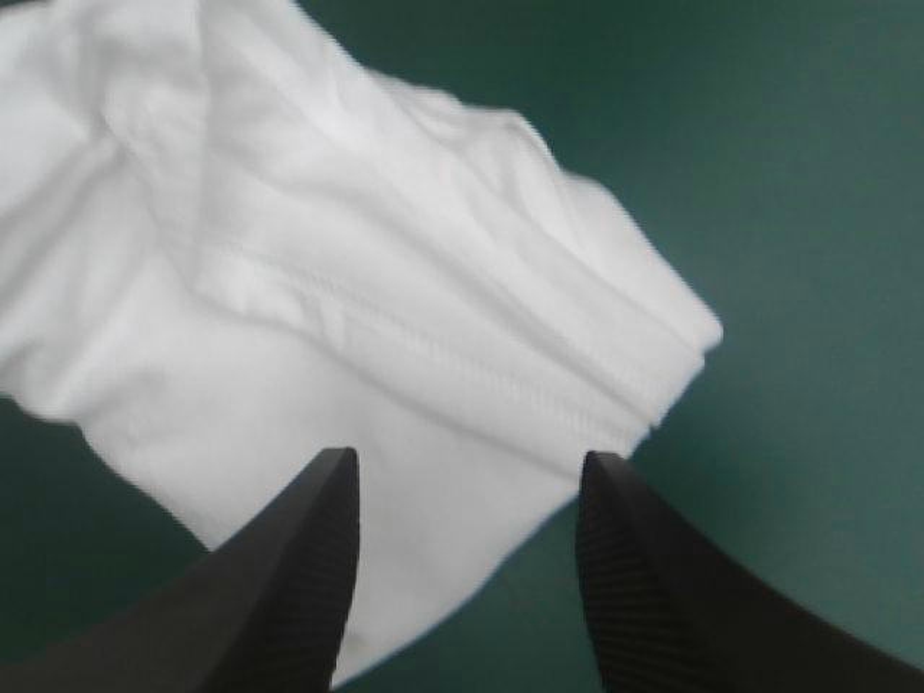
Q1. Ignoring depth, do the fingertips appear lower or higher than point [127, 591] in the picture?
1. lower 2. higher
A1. 2

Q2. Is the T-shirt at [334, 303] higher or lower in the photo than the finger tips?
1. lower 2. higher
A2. 2

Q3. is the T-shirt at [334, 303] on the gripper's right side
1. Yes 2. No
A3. 2

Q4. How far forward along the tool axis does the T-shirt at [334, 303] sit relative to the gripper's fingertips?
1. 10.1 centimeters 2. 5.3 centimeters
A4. 1

